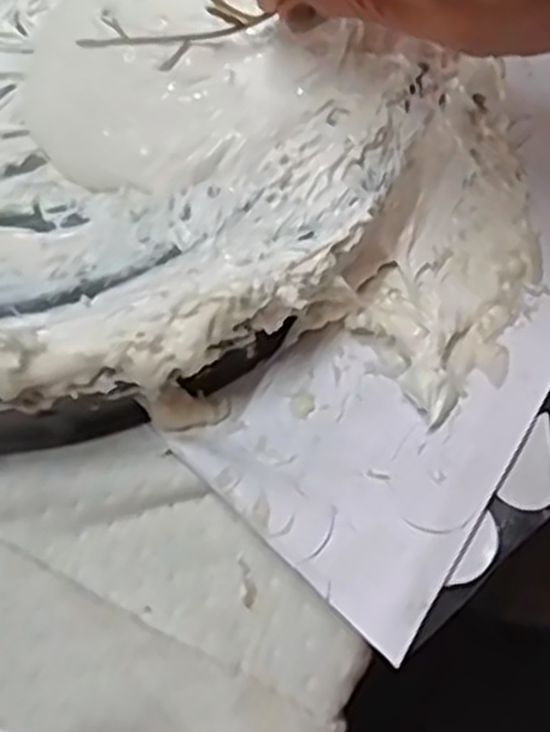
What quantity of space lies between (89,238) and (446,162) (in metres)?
0.12

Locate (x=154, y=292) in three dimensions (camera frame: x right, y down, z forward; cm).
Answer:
(-3.2, -2.0, 23.5)

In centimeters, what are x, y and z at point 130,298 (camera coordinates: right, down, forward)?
(-3.8, -1.8, 23.5)

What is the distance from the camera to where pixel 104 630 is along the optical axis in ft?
0.83

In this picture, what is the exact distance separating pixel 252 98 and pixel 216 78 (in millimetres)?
12

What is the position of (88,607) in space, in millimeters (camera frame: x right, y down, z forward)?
(-51, 64, 256)

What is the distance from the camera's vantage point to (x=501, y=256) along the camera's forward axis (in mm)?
267

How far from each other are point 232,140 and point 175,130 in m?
0.02

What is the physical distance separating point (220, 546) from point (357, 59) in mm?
145

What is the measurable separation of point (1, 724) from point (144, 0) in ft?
0.66

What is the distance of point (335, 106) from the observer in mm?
242

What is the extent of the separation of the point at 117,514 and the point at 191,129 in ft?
0.37

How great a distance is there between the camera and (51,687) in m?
0.25

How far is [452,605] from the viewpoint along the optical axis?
24.2 cm

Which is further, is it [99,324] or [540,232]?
[540,232]

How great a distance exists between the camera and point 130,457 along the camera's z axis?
264mm

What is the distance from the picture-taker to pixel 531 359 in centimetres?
26.2

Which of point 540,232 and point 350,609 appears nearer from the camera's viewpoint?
point 350,609

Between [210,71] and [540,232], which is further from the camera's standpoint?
[540,232]

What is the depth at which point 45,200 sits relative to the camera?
26.0 cm

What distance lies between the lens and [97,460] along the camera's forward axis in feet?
0.87
